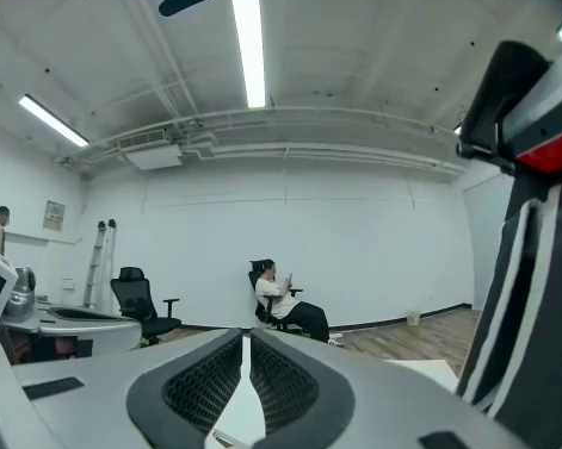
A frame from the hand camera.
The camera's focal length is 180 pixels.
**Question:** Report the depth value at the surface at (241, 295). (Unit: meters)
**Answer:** 2.48 m.

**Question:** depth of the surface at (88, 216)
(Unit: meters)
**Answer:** 2.34 m.

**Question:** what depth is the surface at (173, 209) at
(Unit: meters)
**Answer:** 2.62 m.

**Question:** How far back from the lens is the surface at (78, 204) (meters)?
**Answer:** 2.24 m.

